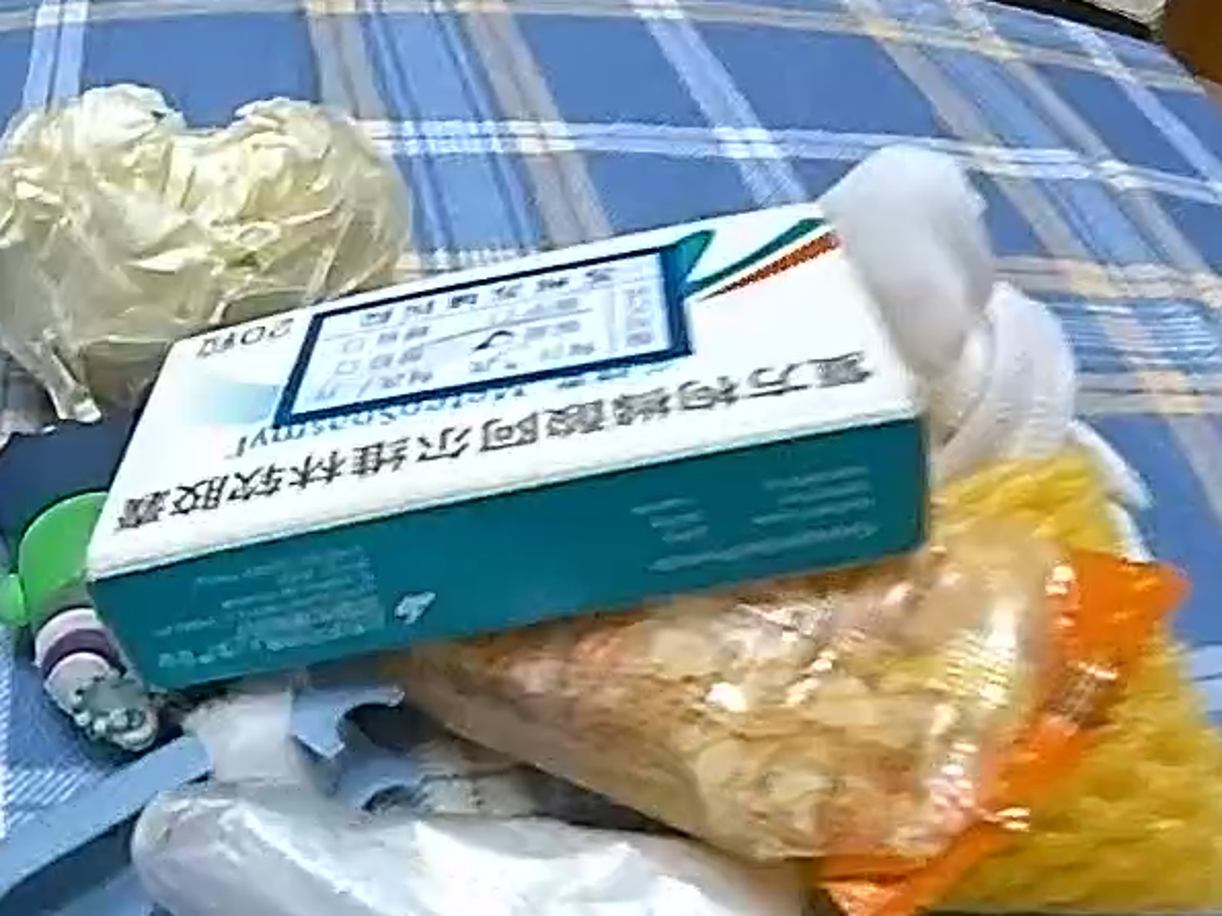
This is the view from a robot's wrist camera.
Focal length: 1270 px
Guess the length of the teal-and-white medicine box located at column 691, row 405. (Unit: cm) 8.7 cm
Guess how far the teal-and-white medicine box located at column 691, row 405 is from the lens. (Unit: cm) 12.4 cm
